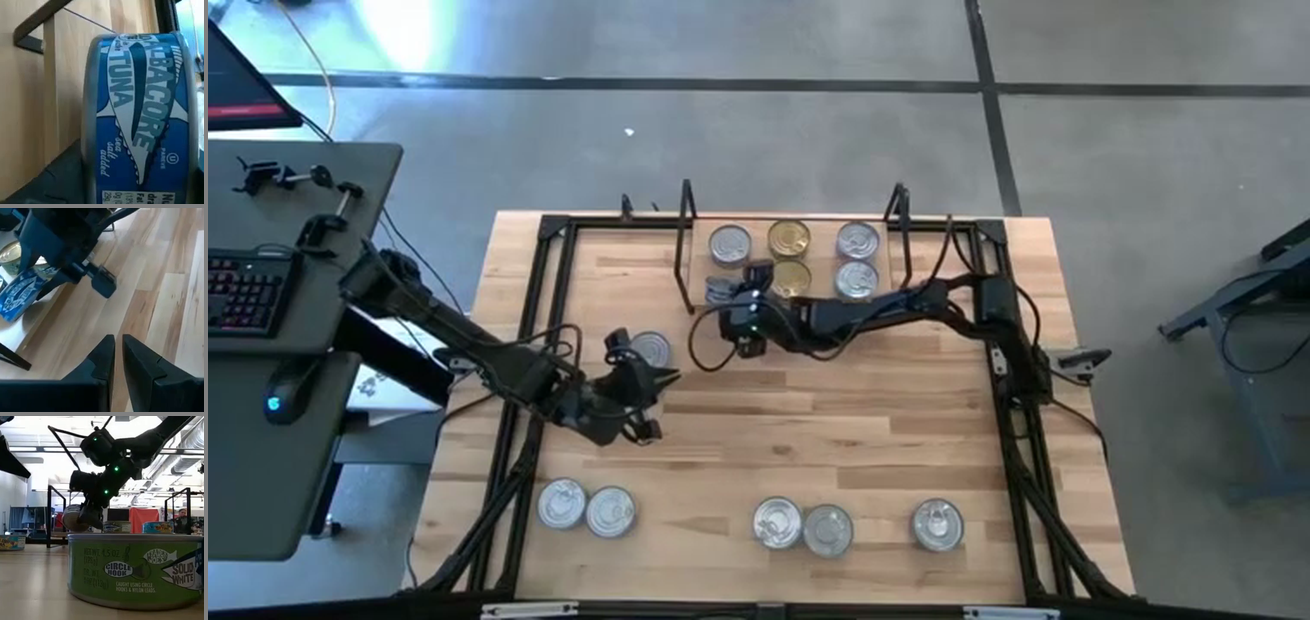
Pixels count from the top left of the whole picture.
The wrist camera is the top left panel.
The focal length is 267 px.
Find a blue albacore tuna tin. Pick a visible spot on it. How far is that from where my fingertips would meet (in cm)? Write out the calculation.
Where the fingertips would meet: at (134, 147), depth ≈ 10.9 cm
Blue albacore tuna tin: at (140, 131), depth ≈ 7.7 cm
Ahead = object depth - fingertip depth = 7.7 - 10.9 = -3.2 cm
Right of the fingertips ≈ -0.1 cm
Down from the fingertips ≈ -1.0 cm
Total distance = √(ahead² + right² + down²) = √((-3.2)² + (-0.1)² + (-1.0)²) = 3.4 cm
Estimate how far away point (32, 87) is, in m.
0.18
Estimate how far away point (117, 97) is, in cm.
7.9
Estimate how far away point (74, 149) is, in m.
0.09
